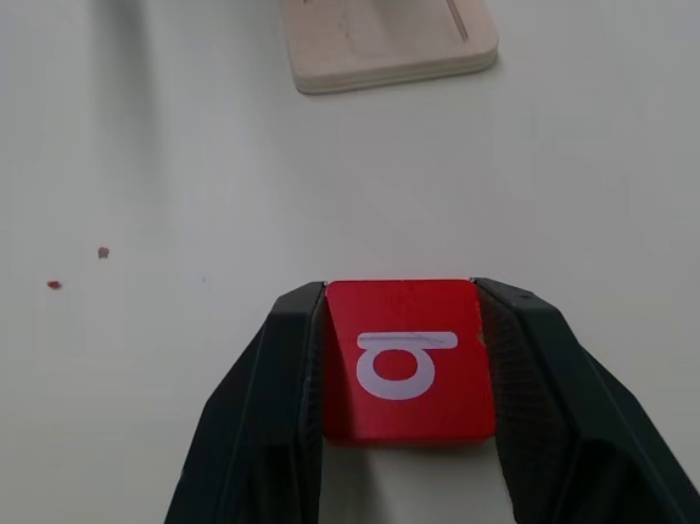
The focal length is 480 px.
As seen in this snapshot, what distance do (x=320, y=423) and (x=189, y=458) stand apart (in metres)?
0.027

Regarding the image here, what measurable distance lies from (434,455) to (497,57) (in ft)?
0.378

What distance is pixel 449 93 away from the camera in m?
0.139

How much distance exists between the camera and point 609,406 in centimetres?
6.2

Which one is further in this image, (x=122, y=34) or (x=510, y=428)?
(x=122, y=34)

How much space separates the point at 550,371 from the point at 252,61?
4.87 inches

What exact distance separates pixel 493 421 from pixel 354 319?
3.1cm

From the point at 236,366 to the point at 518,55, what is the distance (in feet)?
0.419

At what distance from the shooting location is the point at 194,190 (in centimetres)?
12.6

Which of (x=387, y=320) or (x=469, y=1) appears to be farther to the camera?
(x=469, y=1)

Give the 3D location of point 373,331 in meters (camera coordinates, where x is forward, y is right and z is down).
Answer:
(0.093, 0.004, 0.013)

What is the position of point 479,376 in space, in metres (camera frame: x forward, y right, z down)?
(0.089, 0.024, 0.021)

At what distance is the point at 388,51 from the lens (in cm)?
13.6

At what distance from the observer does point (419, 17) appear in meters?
0.142

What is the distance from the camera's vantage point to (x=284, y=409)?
62 mm

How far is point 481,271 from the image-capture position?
116 mm

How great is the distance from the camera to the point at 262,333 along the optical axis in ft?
0.254

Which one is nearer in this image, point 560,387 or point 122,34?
point 560,387

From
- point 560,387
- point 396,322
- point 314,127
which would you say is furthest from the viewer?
point 314,127

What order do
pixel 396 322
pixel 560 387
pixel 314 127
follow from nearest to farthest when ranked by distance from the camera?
pixel 560 387
pixel 396 322
pixel 314 127

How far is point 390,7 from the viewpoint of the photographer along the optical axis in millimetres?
143

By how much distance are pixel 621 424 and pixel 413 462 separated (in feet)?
0.158

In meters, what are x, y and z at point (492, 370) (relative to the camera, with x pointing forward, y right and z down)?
(0.089, 0.026, 0.020)
